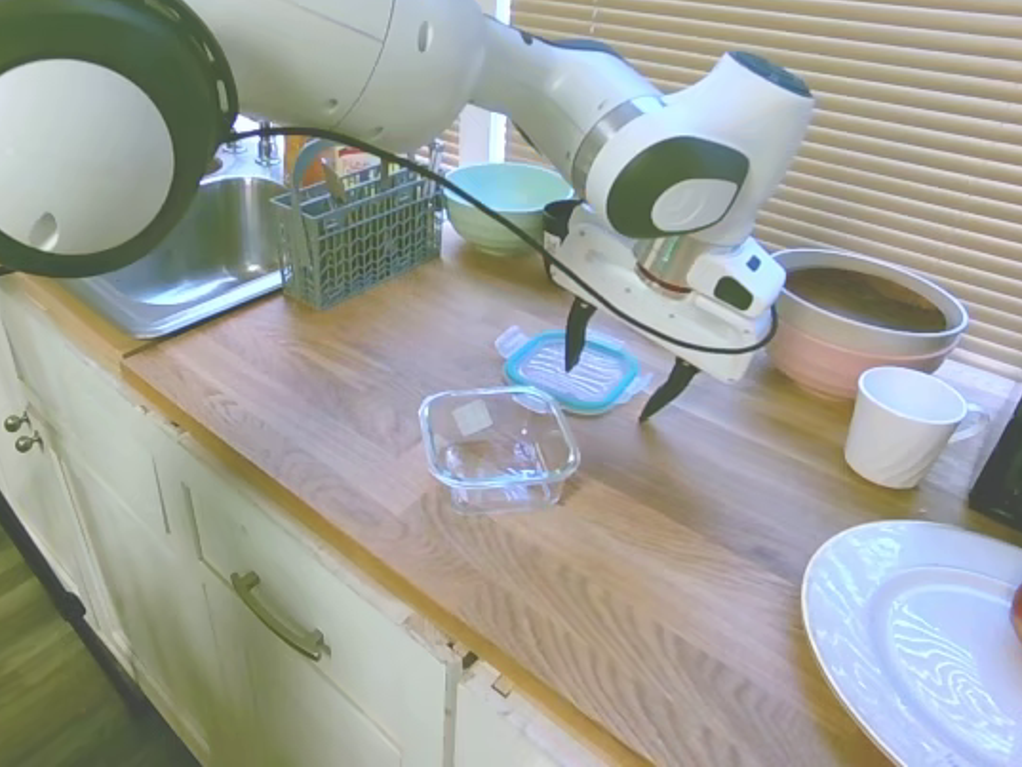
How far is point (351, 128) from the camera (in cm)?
37.6
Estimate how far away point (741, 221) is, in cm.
57.9
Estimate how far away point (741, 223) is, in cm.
58.0
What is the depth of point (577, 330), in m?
0.737
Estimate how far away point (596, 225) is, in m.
0.668
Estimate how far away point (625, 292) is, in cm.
67.6
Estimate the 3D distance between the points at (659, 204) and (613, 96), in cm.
8.6
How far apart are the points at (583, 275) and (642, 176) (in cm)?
20.7
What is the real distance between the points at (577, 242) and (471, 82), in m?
0.324
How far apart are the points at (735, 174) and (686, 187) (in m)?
0.039
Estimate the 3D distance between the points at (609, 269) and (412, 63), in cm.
37.4
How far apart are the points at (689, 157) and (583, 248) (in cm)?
19.7
